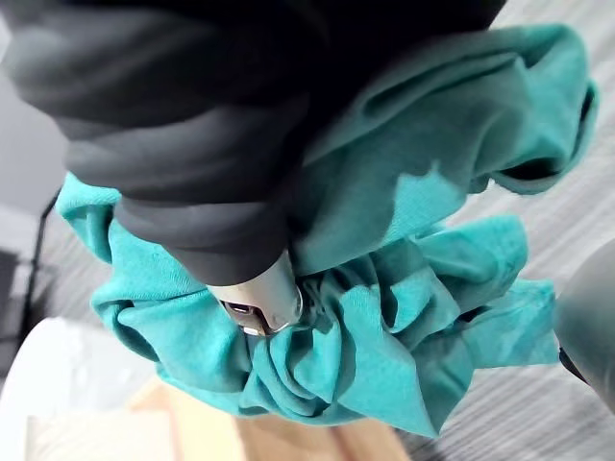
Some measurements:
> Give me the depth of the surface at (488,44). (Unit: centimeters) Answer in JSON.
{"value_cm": 6.5}
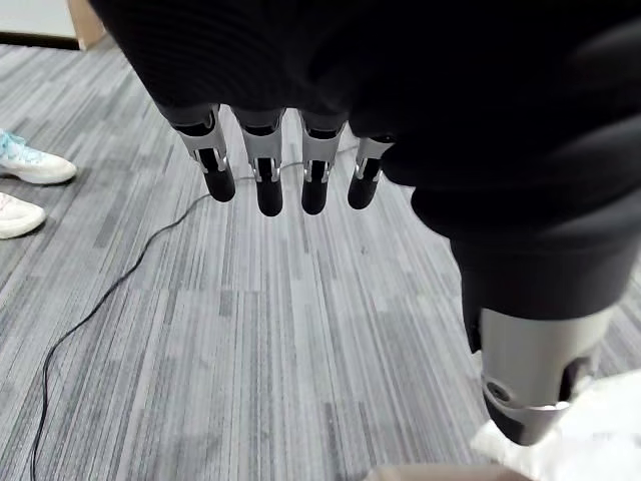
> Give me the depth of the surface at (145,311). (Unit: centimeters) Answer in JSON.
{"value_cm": 64.2}
